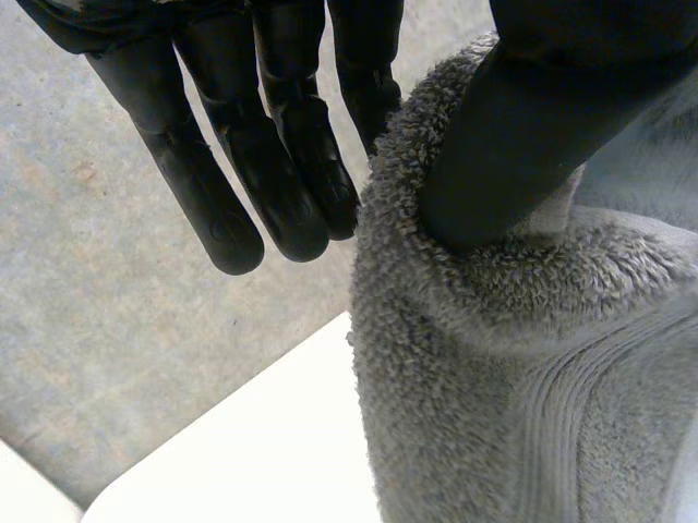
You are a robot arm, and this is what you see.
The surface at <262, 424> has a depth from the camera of sixty centimetres.
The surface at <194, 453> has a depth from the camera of sixty-three centimetres.
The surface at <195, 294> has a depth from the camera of sixty-nine centimetres.
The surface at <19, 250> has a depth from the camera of fifty-nine centimetres.
